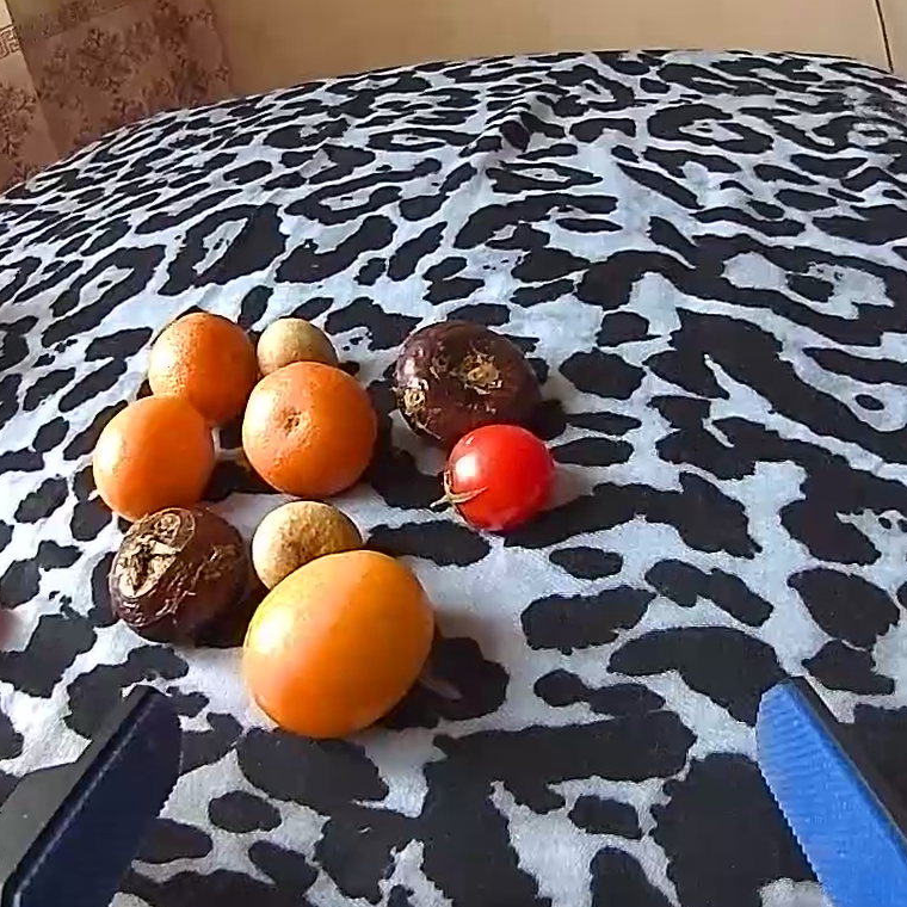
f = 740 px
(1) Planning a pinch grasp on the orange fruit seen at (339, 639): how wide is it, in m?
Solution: Best guess: 0.044 m.
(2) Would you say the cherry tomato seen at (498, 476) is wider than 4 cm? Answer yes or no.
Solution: no
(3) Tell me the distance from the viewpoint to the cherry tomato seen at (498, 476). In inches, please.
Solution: I'd estimate 7.3 in.
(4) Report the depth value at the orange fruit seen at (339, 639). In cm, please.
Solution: Looks like 14.6 cm.
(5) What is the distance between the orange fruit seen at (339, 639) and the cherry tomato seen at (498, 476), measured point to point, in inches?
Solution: 2.4 in or so.
